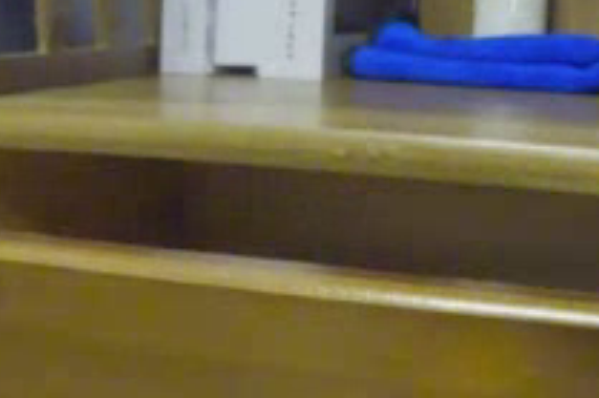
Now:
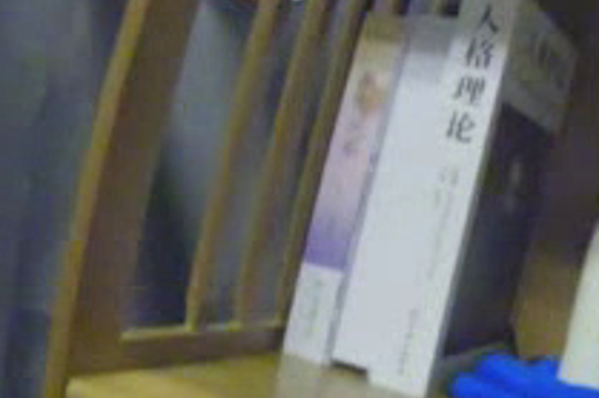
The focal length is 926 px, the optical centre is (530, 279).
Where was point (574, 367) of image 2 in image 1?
[487, 23]
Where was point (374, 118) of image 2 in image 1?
out of view
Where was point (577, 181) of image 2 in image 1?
out of view
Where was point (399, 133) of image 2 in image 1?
out of view
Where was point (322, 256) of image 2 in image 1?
out of view
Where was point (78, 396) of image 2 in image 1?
out of view
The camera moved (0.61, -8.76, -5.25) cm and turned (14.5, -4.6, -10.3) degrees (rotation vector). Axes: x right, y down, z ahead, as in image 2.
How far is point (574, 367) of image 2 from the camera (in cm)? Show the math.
Same point in image 1: (487, 23)
Lens distortion: too large to triangulate
Depth by eye ≈ 61.2 cm
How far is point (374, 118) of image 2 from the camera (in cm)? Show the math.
Same point in image 1: out of view, so can't triangulate
Depth by eye ≈ 54.2 cm
